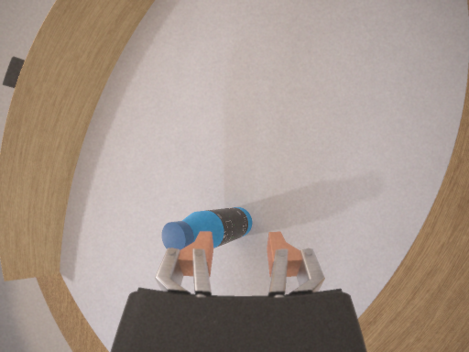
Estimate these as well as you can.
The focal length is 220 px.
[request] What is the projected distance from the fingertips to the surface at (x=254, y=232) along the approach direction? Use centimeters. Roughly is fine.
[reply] roughly 13 cm
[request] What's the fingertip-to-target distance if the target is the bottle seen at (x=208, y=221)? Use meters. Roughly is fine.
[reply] roughly 0.09 m
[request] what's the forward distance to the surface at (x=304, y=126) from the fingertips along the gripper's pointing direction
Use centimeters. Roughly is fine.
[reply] roughly 19 cm
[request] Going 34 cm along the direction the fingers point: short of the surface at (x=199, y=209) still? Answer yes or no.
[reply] no
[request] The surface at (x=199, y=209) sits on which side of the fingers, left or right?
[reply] left
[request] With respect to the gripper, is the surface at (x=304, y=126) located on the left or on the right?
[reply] right
